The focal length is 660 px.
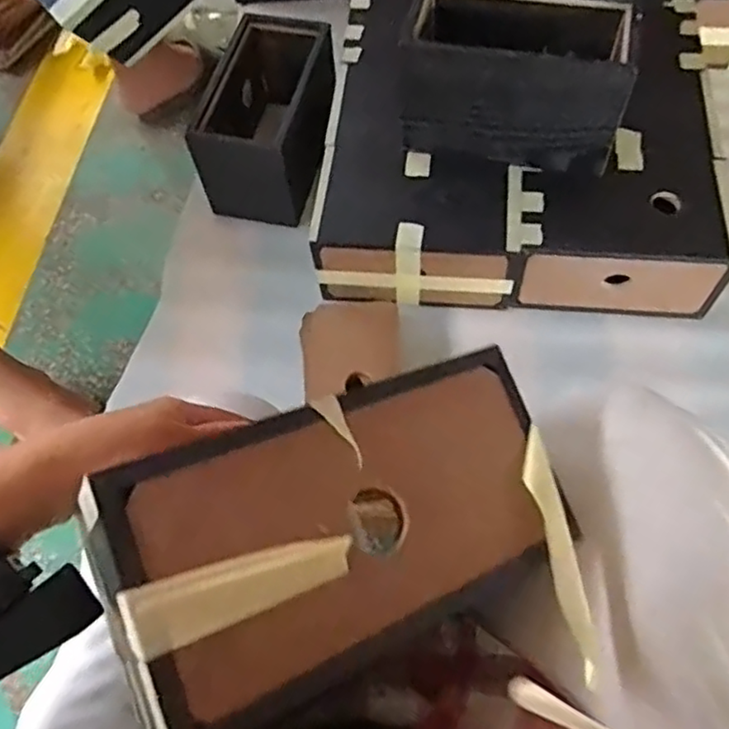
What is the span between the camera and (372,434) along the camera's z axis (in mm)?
309

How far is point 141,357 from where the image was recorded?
2.417 ft

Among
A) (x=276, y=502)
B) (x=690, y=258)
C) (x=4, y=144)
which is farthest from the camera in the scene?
(x=4, y=144)

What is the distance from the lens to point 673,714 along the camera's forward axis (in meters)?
0.312

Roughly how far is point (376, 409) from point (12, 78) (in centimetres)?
119.5

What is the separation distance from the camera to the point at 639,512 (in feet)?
1.145

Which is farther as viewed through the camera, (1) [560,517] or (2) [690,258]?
(2) [690,258]

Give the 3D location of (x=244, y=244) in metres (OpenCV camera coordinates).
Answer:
(-0.149, -0.149, 0.826)

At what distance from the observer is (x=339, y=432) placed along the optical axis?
0.302 meters

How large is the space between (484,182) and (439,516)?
19.22 inches

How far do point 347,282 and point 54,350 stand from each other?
17.99 inches

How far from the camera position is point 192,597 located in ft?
0.831

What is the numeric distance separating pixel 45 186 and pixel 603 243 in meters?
0.848

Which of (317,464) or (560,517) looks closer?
(317,464)

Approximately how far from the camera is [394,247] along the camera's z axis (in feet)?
2.202

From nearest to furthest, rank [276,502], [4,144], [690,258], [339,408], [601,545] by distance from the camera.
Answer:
1. [276,502]
2. [339,408]
3. [601,545]
4. [690,258]
5. [4,144]

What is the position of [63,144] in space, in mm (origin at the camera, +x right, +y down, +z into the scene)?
(-490, -360, 1089)

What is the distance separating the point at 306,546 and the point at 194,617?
0.050 m

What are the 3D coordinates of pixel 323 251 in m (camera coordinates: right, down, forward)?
(-0.042, -0.118, 0.687)

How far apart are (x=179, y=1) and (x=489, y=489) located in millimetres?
461

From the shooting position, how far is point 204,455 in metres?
0.274

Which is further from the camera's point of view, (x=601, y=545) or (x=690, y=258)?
(x=690, y=258)

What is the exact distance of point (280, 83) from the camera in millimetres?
867
